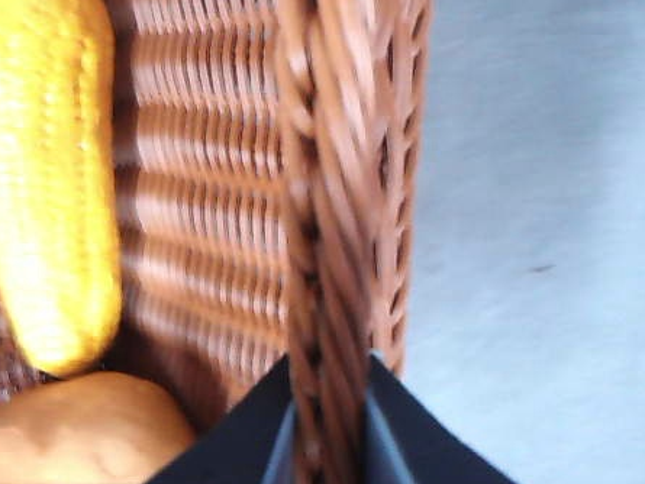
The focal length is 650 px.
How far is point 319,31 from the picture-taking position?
10.2 centimetres

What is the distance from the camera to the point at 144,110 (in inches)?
8.41

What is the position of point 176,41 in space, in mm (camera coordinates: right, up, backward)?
(-44, 61, -199)

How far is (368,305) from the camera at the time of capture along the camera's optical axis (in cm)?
11.0

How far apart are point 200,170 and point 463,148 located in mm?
168

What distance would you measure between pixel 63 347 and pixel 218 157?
0.280ft

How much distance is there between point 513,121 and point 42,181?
21.7 centimetres

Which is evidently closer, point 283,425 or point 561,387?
point 283,425

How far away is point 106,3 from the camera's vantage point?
21.9 centimetres

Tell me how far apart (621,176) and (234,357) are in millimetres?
215

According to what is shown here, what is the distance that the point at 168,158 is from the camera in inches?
8.16

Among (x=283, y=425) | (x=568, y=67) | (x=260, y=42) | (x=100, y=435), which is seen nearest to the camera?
(x=283, y=425)

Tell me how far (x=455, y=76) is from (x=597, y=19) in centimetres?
7.0

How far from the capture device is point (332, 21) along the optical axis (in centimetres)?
10.0

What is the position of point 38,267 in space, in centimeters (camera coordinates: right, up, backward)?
(-9.1, -0.8, -21.3)

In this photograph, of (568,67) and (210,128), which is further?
(568,67)

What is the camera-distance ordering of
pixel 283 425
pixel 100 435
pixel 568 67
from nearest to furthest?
pixel 283 425 < pixel 100 435 < pixel 568 67

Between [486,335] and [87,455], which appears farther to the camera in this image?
[486,335]

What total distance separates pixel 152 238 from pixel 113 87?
5.3cm

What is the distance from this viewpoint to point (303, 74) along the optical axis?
0.10m

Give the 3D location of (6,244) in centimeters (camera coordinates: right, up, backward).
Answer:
(-10.1, -0.1, -21.2)

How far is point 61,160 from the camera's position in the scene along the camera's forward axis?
0.21 metres

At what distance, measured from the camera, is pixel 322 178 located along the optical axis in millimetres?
105
